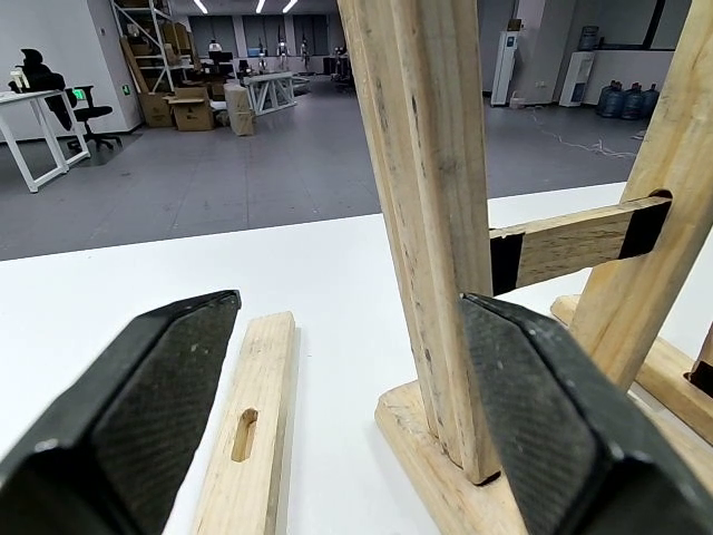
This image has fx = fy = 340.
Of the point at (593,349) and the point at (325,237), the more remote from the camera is the point at (325,237).
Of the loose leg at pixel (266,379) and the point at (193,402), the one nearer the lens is the point at (193,402).
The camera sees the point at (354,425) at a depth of 21.9 cm.
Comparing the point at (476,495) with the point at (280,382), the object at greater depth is the point at (280,382).
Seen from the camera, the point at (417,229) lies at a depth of 11.4 cm.
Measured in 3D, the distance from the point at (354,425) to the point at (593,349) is 15.0 cm.
